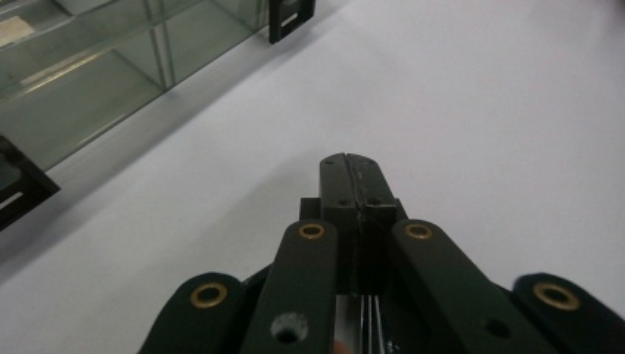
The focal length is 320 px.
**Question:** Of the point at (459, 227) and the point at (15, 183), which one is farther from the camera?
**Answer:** point at (459, 227)

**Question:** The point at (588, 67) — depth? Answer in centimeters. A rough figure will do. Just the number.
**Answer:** 19

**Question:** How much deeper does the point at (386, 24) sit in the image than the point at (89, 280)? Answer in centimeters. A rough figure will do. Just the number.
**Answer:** 8

